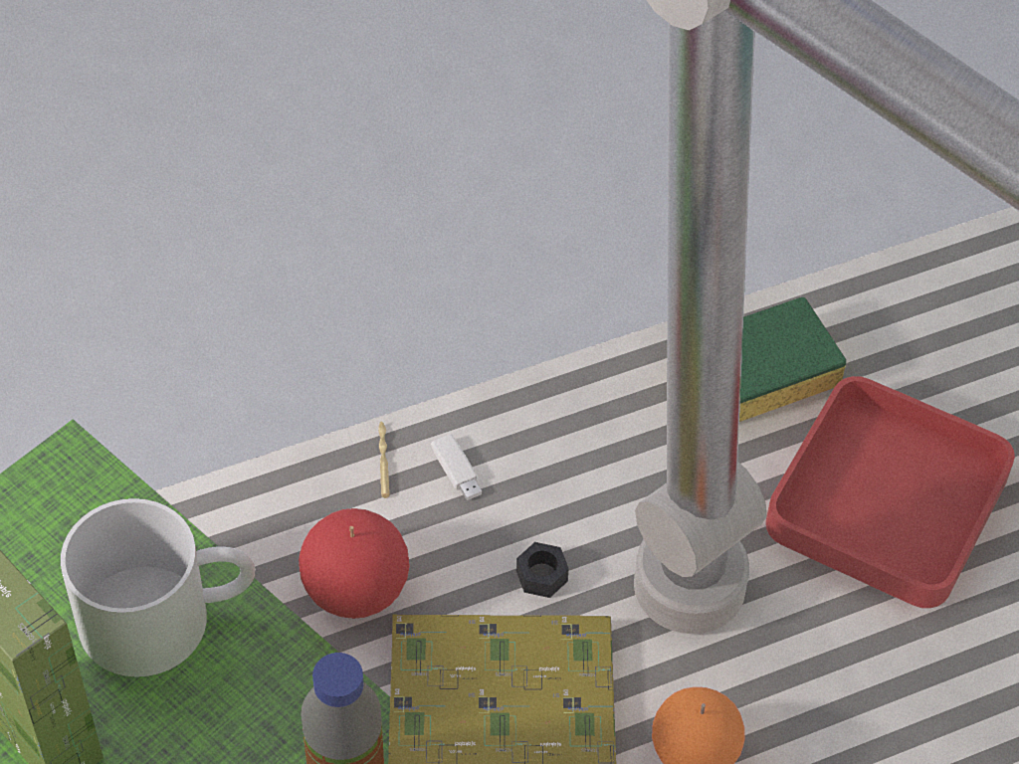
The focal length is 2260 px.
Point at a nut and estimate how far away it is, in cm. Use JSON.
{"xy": [542, 557], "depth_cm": 157.5}
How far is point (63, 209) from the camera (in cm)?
299.6
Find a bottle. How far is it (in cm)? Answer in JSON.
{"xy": [341, 715], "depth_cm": 136.0}
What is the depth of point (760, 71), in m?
3.17
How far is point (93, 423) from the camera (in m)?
2.79
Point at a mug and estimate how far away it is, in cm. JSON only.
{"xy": [137, 573], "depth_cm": 156.6}
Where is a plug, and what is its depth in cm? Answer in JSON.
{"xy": [456, 466], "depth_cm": 161.9}
